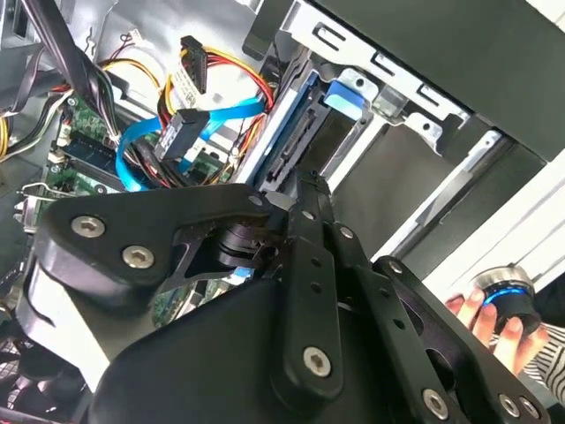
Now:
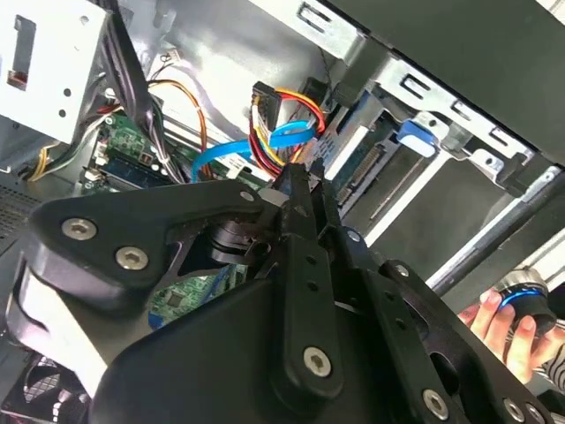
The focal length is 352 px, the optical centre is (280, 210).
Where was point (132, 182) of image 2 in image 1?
[97, 166]
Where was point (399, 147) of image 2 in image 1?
[330, 112]
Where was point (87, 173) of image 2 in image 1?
[51, 155]
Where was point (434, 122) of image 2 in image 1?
[361, 81]
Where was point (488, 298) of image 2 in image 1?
[471, 294]
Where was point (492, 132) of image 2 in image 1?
[420, 89]
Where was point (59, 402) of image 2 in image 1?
[18, 389]
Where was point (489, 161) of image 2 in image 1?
[426, 126]
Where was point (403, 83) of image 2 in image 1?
[317, 33]
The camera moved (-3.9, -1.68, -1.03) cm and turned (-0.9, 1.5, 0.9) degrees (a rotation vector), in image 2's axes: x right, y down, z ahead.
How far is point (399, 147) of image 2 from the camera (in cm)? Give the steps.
Match in image 1: (330, 112)
Lens distortion: small
Without the rotation = (330, 112) rotated by (0.9, -1.5, -0.9) degrees = (319, 106)
Disparity in x = 319 - 399 = -80 px
Pixels from centre = 319 - 280 = 39 px
Depth = (focal length · move right - pixels from centre · move ahead) / disparity = (352 · (-3.9) - 39 · (-1.03)) / (-80) = (-1372.8 - (-40.17)) / (-80) = -1332.63 / (-80) = 16.7 cm
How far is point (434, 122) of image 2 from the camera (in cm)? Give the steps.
Match in image 1: (361, 81)
Lens distortion: small
Without the rotation = (361, 81) rotated by (0.9, -1.5, -0.9) degrees = (350, 74)
Disparity in x = 350 - 434 = -84 px
Pixels from centre = 350 - 280 = 70 px
Depth = (focal length · move right - pixels from centre · move ahead) / disparity = (352 · (-3.9) - 70 · (-1.03)) / (-84) = (-1372.8 - (-72.1)) / (-84) = -1300.7 / (-84) = 15.5 cm
